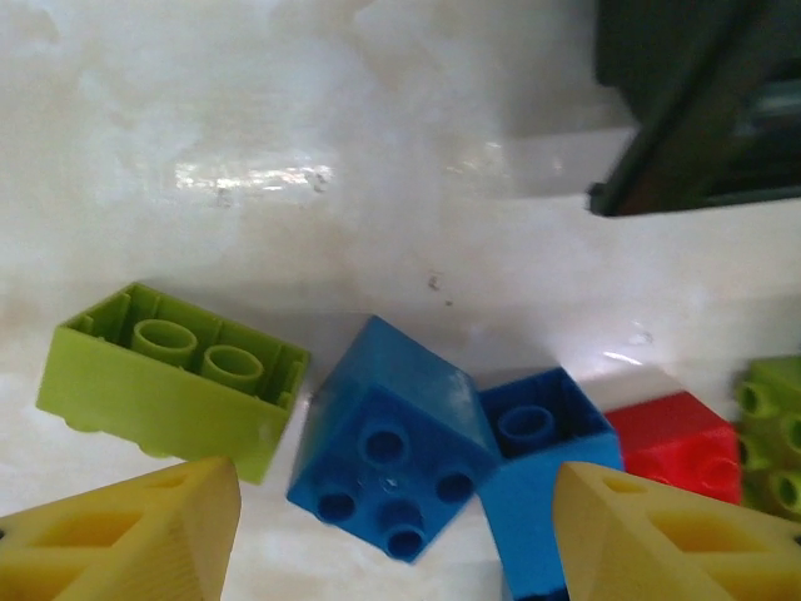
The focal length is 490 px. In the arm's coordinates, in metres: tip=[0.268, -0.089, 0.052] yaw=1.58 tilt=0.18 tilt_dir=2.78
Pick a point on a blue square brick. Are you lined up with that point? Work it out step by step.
Blue square brick: at (394, 452)
Where the gripper would land: (396, 484)
Offset right in the image ≈ -0.001 m
Offset up in the image ≈ 0.008 m
Image right, in the arm's axes = (cos(yaw), sin(yaw)) = (cos(1.58), sin(1.58)) = (-0.009, 1.000)
Image up, in the arm's axes = (-sin(yaw), cos(yaw)) = (-1.000, -0.009)
Move = offset right · image right + offset up · image up = -0.001 · (-0.009, 1.000) + 0.008 · (-1.000, -0.009) = (-0.008, -0.001) m
Target = tip + move = (0.268, -0.089) + (-0.008, -0.001) = (0.260, -0.090) m
Length of the move = √((-0.008)² + (-0.001)²) = 0.008 m
Lined up (within 0.02 m)? 0.008 < 0.02, so yes
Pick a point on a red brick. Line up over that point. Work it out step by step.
Red brick: at (676, 438)
Where the gripper would land: (396, 484)
Offset right in the image ≈ 0.070 m
Offset up in the image ≈ -0.006 m, ignoring height (the point only appears above the landing spot because of the viewpoint)
Image right, in the arm's axes = (cos(yaw), sin(yaw)) = (cos(1.58), sin(1.58)) = (-0.009, 1.000)
Image up, in the arm's axes = (-sin(yaw), cos(yaw)) = (-1.000, -0.009)
Move = offset right · image right + offset up · image up = 0.070 · (-0.009, 1.000) + (-0.006) · (-1.000, -0.009) = (0.005, 0.070) m
Target = tip + move = (0.268, -0.089) + (0.005, 0.070) = (0.273, -0.019) m
Length of the move = √(0.005² + 0.070²) = 0.070 m
Lined up before the move (within 0.02 m)? 0.070 ≥ 0.02, so no
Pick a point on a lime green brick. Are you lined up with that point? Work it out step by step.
Lime green brick: at (169, 377)
Where the gripper would land: (396, 484)
Offset right in the image ≈ -0.044 m
Offset up in the image ≈ 0.019 m
Image right, in the arm's axes = (cos(yaw), sin(yaw)) = (cos(1.58), sin(1.58)) = (-0.009, 1.000)
Image up, in the arm's axes = (-sin(yaw), cos(yaw)) = (-1.000, -0.009)
Move = offset right · image right + offset up · image up = -0.044 · (-0.009, 1.000) + 0.019 · (-1.000, -0.009) = (-0.019, -0.044) m
Target = tip + move = (0.268, -0.089) + (-0.019, -0.044) = (0.249, -0.133) m
Length of the move = √((-0.019)² + (-0.044)²) = 0.048 m
Lined up (within 0.02 m)? 0.048 ≥ 0.02, so no
